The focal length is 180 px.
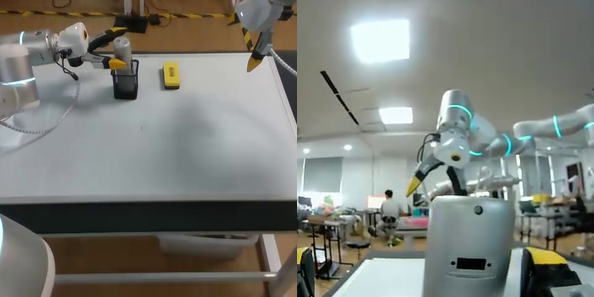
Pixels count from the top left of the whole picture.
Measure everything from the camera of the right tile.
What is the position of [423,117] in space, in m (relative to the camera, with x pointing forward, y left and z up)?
(3.585, 0.432, 0.622)

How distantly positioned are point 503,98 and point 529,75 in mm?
741

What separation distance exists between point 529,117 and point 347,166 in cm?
485.7

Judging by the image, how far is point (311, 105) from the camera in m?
2.41

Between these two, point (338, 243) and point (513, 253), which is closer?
point (513, 253)

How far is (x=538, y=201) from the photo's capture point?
4175 millimetres

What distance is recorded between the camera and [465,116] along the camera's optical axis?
50.7cm

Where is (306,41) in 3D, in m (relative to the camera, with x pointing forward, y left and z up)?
(1.269, 1.463, 1.308)

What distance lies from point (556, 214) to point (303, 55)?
3.67 metres

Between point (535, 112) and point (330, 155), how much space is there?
5.42 m

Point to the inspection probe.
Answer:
(466, 279)

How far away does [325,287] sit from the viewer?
1.14 m

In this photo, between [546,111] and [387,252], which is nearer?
[387,252]

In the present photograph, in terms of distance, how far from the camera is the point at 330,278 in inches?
54.53

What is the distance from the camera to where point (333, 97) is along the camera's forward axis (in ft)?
7.84

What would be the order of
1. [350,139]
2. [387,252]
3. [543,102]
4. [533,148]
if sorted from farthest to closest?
1. [350,139]
2. [543,102]
3. [533,148]
4. [387,252]

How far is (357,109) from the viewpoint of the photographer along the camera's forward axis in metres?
2.90

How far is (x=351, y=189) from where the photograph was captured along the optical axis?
426.7 centimetres
